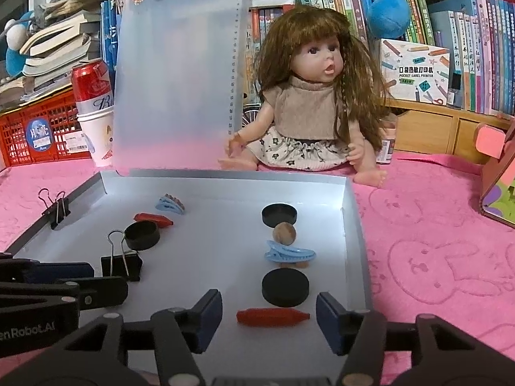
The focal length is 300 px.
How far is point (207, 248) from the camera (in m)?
0.249
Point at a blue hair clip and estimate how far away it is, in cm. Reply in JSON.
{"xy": [289, 254], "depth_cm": 22.7}
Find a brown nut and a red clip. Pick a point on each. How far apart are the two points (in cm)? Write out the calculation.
Brown nut: pixel (284, 234), depth: about 24.7 cm
Red clip: pixel (272, 316), depth: about 18.0 cm
Difference in the image plane: about 5.0 cm
Depth difference = 24.7 - 18.0 = 6.7 cm
Total distance = sqrt(difference in the image plane^2 + depth difference^2) = sqrt(5.0^2 + 6.7^2) = 8.4 cm
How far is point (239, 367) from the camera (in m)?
0.158
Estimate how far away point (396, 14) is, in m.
0.330
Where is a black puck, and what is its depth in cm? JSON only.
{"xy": [286, 287], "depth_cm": 20.4}
